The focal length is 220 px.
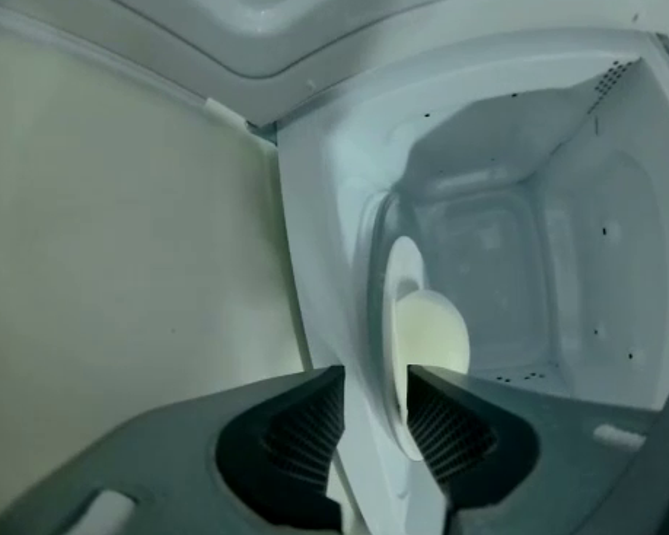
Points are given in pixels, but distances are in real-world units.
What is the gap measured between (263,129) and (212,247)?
70 mm

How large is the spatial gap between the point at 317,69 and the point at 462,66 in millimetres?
65

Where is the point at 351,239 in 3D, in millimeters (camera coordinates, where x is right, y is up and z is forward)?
(9, 15, 117)

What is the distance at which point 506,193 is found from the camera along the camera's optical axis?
0.25 m

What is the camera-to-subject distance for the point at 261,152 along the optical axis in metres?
0.13

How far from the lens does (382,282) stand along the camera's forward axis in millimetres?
119

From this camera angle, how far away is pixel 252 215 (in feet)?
0.41

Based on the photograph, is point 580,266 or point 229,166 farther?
point 580,266

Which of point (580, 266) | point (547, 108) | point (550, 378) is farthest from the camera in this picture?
point (550, 378)

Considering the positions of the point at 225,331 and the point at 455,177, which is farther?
the point at 455,177

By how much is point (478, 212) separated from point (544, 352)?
24.4 centimetres

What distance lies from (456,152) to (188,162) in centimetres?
22.8

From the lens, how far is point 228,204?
11.1 centimetres

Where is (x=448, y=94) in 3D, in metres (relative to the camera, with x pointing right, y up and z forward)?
(0.053, 0.088, 0.082)

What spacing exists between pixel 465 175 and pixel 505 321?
0.23 metres

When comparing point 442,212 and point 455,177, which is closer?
point 455,177

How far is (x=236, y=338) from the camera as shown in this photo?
4.20 inches

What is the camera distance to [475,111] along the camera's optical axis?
4.58 inches

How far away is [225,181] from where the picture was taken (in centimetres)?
11.0

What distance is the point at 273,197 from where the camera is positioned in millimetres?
137

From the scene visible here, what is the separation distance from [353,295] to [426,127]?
0.473 feet

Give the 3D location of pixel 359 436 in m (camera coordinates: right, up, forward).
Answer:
(0.011, -0.099, 0.111)

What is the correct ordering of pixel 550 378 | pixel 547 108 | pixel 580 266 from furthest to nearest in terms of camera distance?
pixel 550 378
pixel 580 266
pixel 547 108
